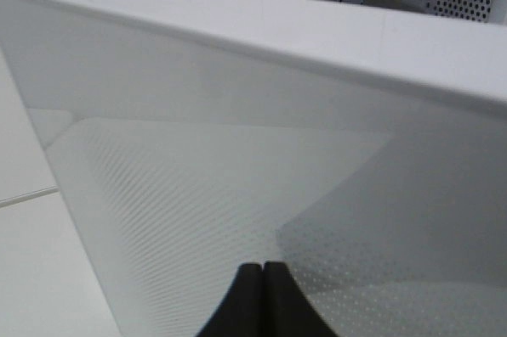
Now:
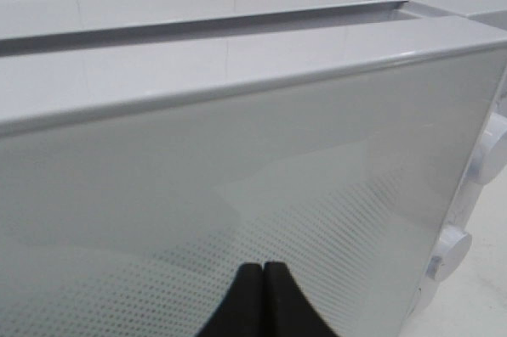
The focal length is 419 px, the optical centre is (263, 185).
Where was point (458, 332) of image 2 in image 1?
out of view
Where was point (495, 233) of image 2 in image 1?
out of view
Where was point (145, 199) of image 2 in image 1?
out of view
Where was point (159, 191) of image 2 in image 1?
out of view
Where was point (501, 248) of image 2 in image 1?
out of view
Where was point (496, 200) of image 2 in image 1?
out of view
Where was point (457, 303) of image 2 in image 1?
out of view
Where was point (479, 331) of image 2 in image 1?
out of view
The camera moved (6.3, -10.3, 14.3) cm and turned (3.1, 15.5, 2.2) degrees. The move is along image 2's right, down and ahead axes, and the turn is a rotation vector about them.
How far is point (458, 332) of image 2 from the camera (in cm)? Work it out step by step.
In image 1: out of view, so can't triangulate
Depth by eye ≈ 38.0 cm
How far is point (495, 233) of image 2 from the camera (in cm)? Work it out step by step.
In image 1: out of view, so can't triangulate
Depth by eye ≈ 49.0 cm
